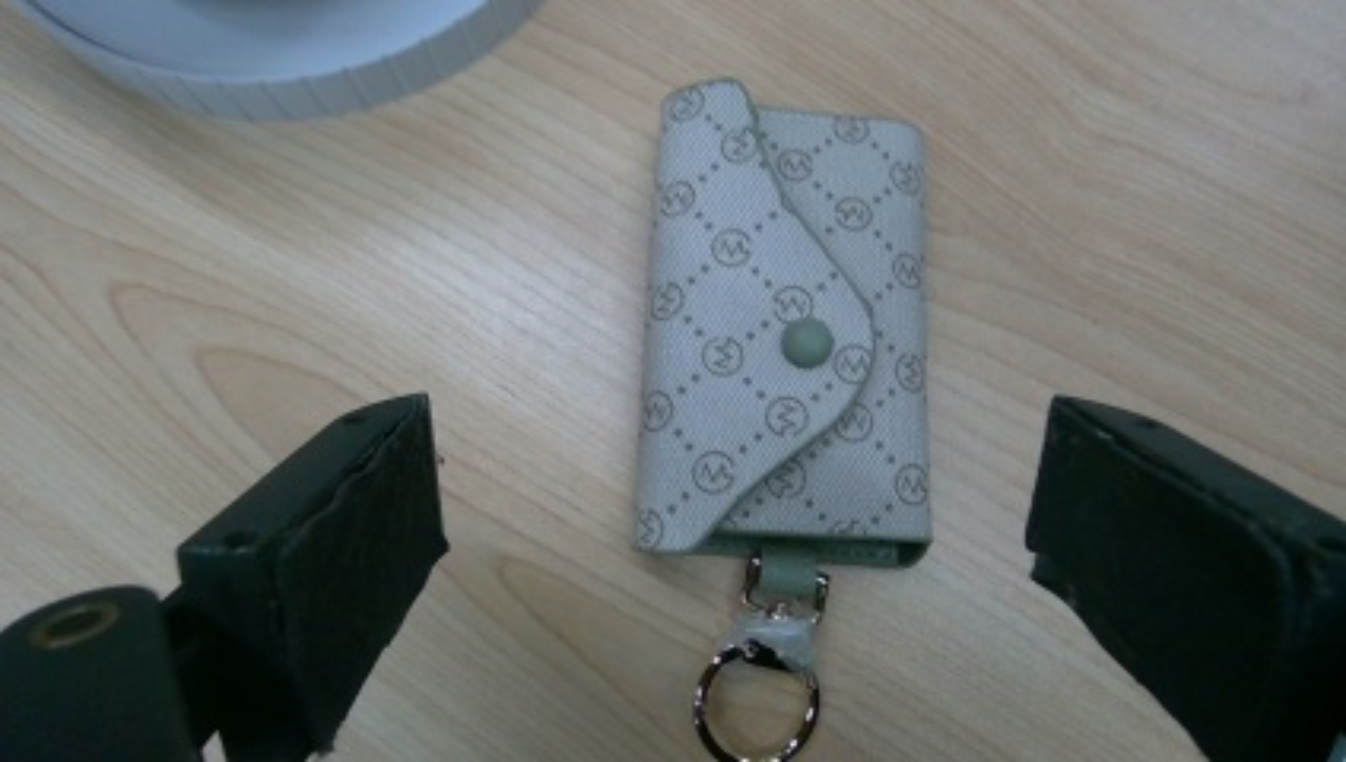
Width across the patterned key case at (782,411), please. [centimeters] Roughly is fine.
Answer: 6cm.
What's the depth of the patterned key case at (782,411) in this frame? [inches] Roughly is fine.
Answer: 6in.
